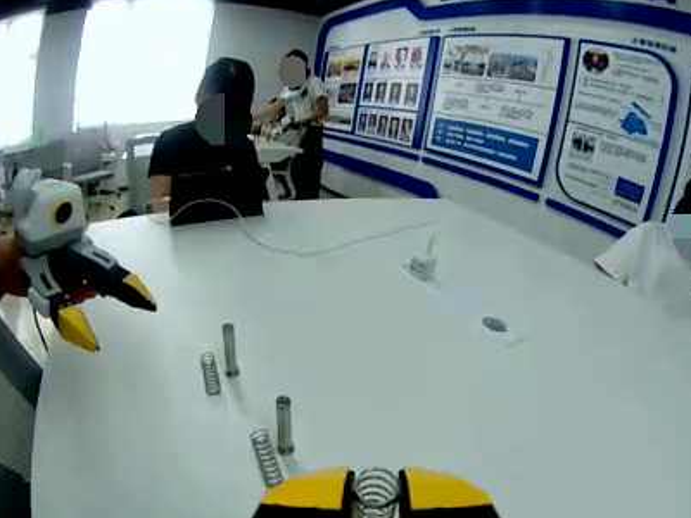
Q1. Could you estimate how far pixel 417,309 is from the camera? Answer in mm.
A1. about 519 mm

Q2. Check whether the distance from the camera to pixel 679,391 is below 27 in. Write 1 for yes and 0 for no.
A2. 1

